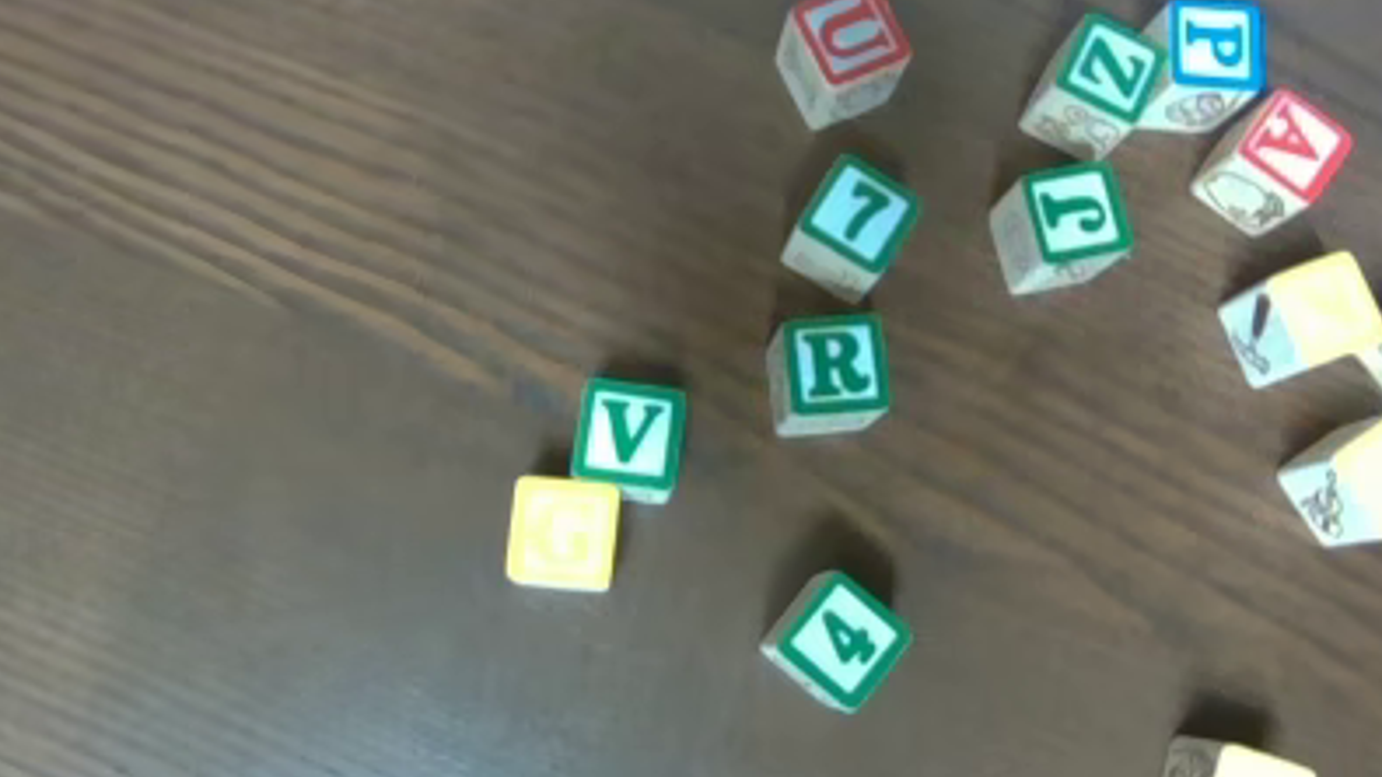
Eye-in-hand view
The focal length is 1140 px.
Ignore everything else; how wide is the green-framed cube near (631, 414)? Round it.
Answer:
Somewhere near 3 centimetres.
